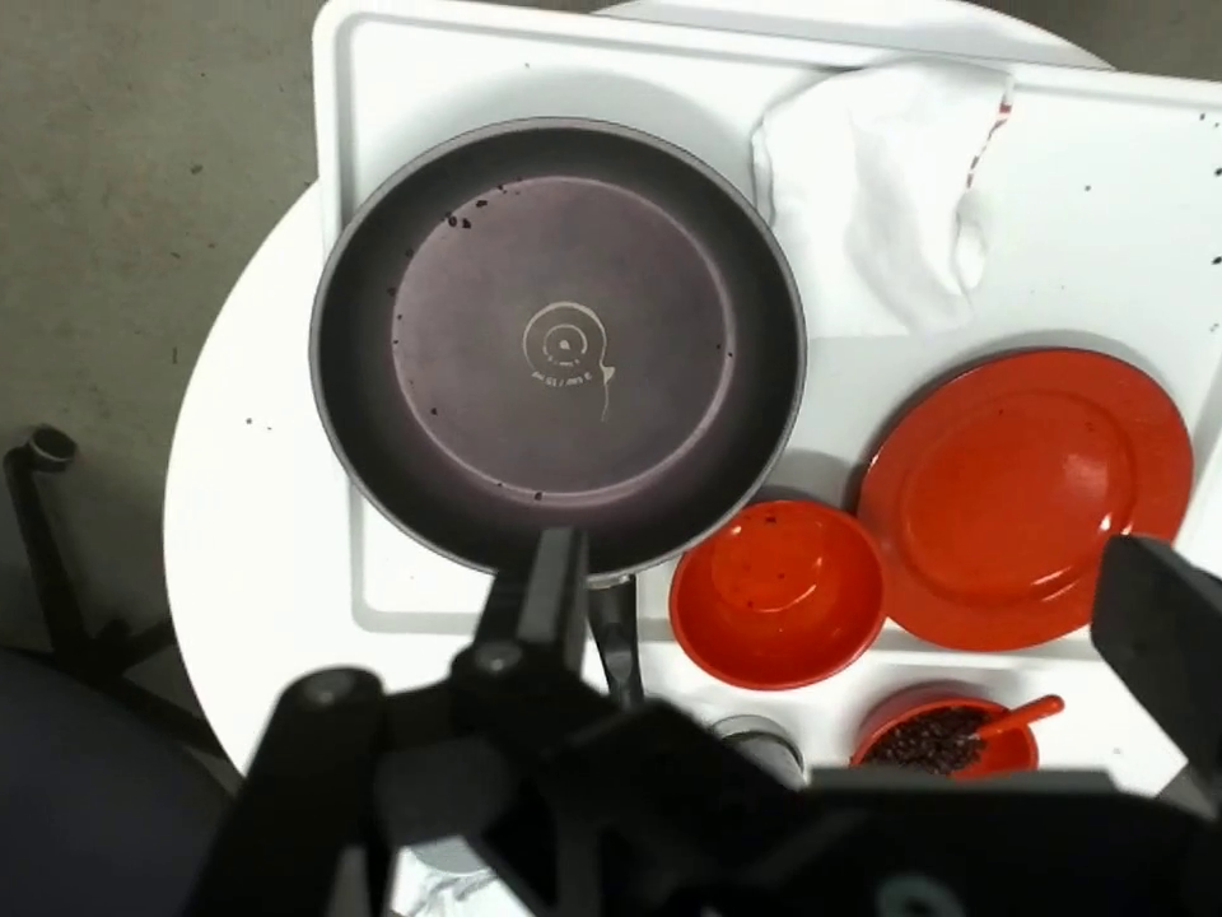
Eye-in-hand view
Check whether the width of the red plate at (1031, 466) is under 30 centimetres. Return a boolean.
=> true
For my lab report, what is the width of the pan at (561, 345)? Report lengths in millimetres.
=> Somewhere near 308 millimetres.
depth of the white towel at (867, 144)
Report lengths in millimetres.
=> Maybe 598 millimetres.
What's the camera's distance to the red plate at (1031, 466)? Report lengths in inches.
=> I'd say 28 inches.
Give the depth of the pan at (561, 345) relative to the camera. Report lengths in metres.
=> Close to 0.64 metres.
